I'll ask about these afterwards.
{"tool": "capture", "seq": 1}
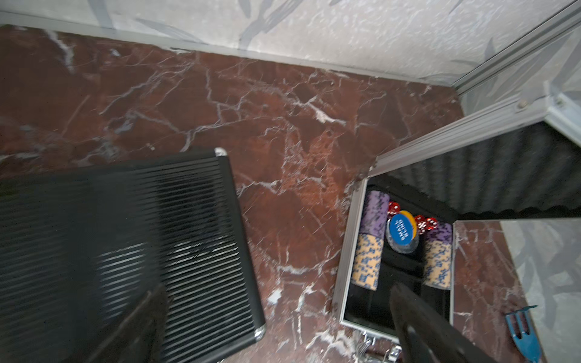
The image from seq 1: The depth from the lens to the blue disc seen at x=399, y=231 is 0.343 meters.
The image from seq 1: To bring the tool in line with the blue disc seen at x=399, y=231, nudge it right.
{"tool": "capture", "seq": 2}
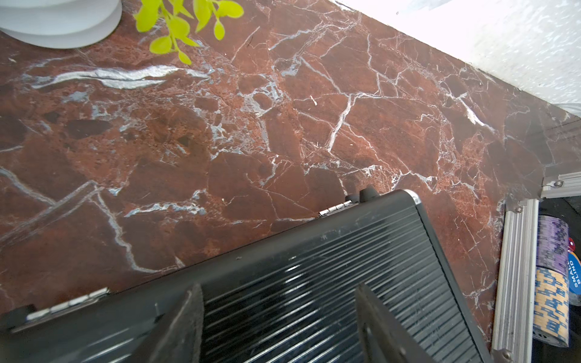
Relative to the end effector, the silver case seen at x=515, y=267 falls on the right.
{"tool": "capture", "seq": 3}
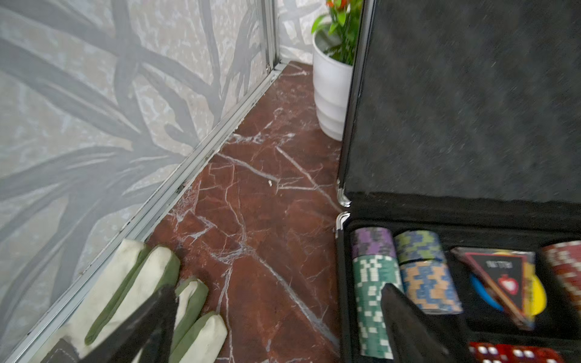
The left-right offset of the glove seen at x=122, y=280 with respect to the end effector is 0.159 meters left.
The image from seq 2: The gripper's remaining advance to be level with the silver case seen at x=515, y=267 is 0.117 meters.
